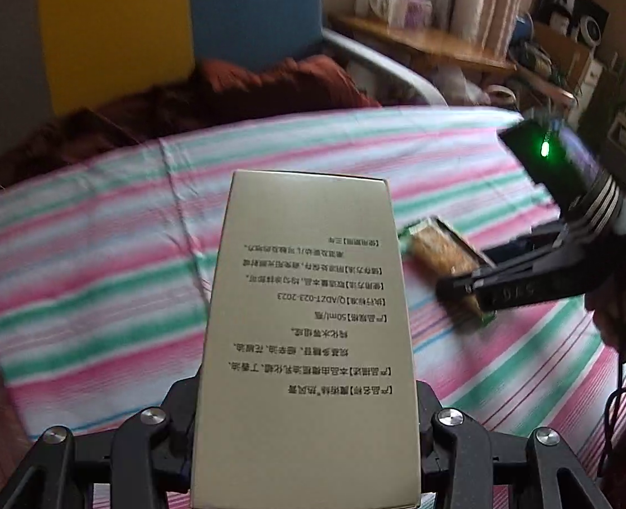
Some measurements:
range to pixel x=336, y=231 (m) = 0.10
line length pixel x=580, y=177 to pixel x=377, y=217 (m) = 0.16
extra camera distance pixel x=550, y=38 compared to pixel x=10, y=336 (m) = 1.16
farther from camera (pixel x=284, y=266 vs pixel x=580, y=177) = pixel x=580, y=177
